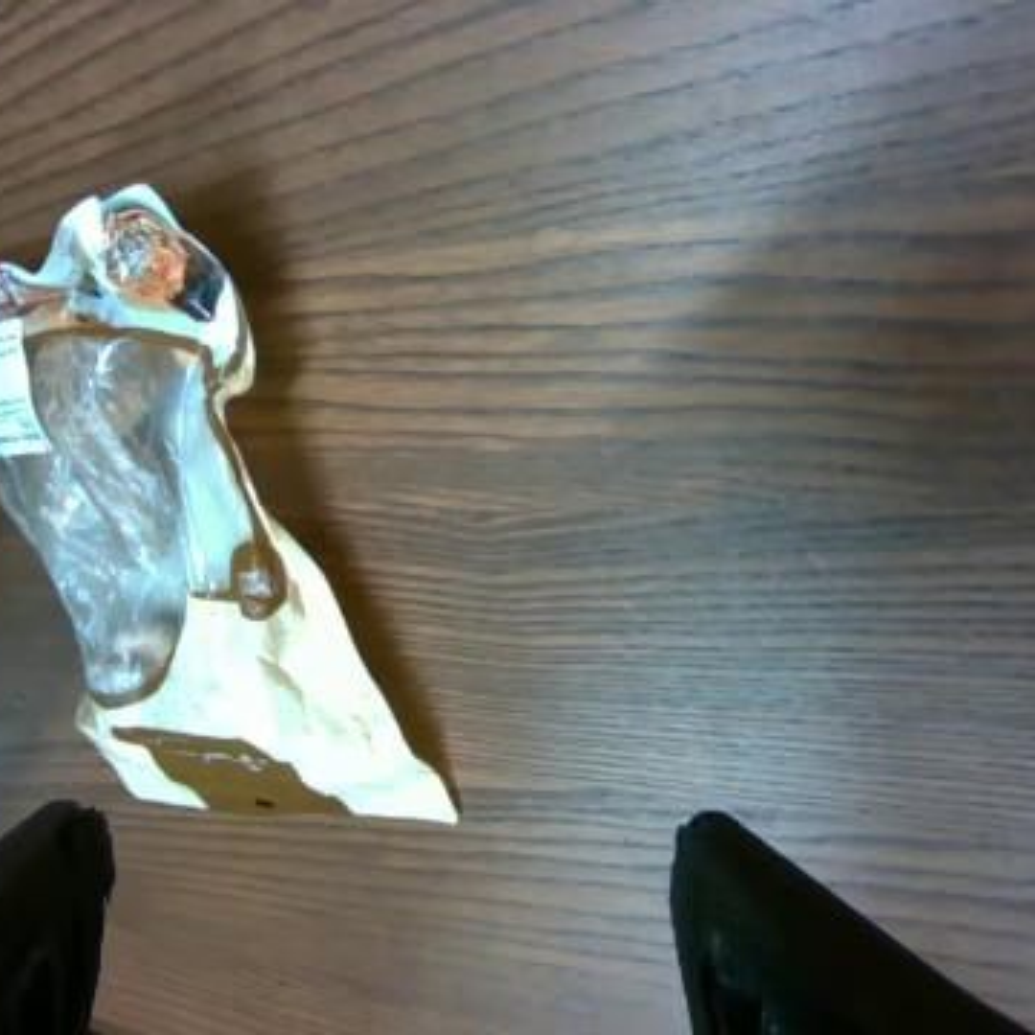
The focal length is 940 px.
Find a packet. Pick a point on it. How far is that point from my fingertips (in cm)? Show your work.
Where the fingertips would meet: pixel (406, 856), depth ≈ 9.5 cm
Packet: pixel (81, 360), depth ≈ 26.0 cm
Ahead = object depth - fingertip depth = 26.0 - 9.5 = 16.5 cm
Right of the fingertips ≈ -9.1 cm
Down from the fingertips ≈ -7.8 cm
Straight-line distance = sqrt(ahead^2 + right^2 + down^2) = sqrt(16.5^2 + (-9.1)^2 + (-7.8)^2) = 20.4 cm
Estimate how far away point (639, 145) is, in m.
0.207
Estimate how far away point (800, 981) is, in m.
0.068
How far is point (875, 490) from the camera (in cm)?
21.2
